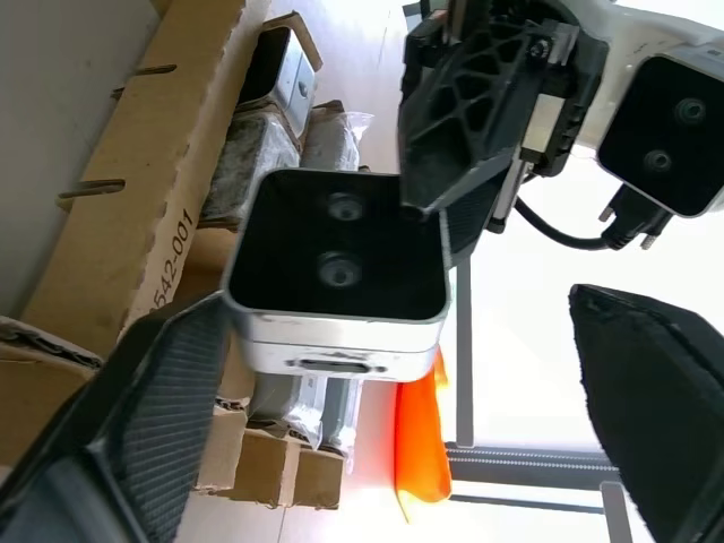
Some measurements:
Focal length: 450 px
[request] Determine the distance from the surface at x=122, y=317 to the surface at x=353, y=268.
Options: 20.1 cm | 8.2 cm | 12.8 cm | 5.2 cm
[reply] 5.2 cm
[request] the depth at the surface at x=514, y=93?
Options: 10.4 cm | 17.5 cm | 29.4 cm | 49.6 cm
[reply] 10.4 cm
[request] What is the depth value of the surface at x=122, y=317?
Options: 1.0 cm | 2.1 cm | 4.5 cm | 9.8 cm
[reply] 9.8 cm
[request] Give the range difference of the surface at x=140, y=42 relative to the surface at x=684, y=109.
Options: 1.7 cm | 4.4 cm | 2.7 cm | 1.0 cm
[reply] 2.7 cm
